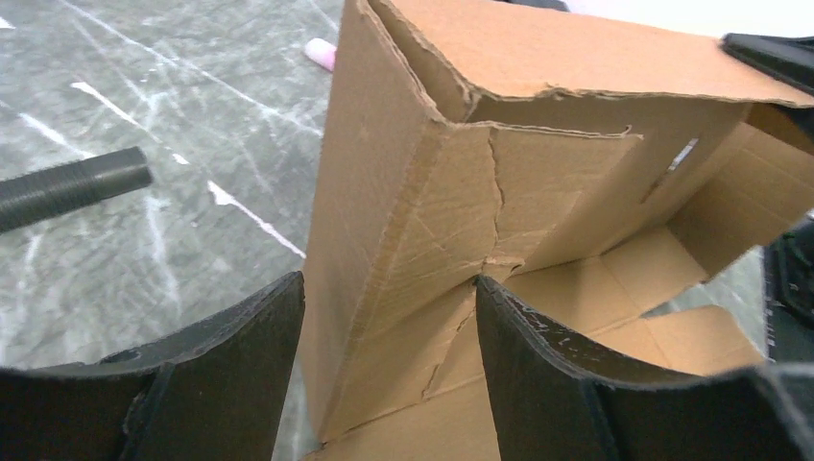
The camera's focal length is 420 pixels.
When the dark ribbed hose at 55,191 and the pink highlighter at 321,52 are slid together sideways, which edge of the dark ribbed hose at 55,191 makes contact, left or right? Right.
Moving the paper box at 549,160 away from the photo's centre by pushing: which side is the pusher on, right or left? Left.
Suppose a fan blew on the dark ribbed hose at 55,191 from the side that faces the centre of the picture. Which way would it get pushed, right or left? Left.
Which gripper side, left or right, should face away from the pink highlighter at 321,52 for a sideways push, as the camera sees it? Right.
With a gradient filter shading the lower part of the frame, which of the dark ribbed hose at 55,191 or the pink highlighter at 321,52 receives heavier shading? The dark ribbed hose.
